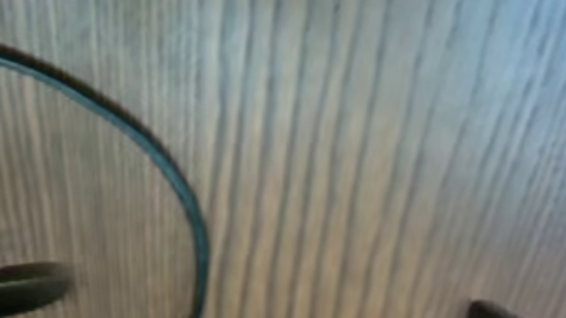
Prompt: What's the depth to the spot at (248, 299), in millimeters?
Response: roughly 242 mm

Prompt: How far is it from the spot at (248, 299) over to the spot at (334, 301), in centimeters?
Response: roughly 3.5 cm

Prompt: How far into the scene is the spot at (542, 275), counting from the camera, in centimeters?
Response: roughly 24.6 cm

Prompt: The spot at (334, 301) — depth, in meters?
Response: roughly 0.246 m

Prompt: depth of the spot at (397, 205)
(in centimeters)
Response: roughly 22.0 cm

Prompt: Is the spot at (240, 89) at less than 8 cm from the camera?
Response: no

